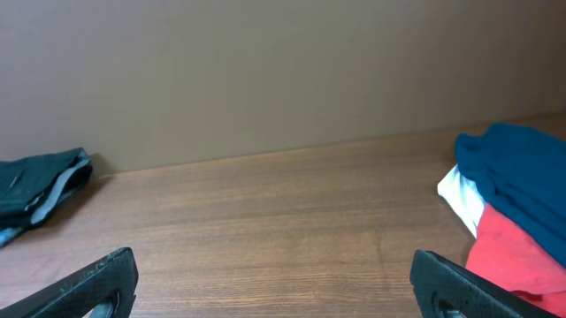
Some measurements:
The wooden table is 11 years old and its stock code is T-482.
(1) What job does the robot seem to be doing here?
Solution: Handling or folding cloths
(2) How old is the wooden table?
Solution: The wooden table is 11 years old.
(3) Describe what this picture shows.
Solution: A wooden surface in front of a plain wall has a dark folded cloth on the left and dark blue, white and red cloths on the right, with gripper tips at the bottom corners.
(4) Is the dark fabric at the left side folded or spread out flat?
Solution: It looks folded.
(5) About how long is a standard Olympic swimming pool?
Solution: 50 metres
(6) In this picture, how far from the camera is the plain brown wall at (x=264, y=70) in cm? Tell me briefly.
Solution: In this image, the depth of the plain brown wall at (x=264, y=70) is roughly 54.3 cm.
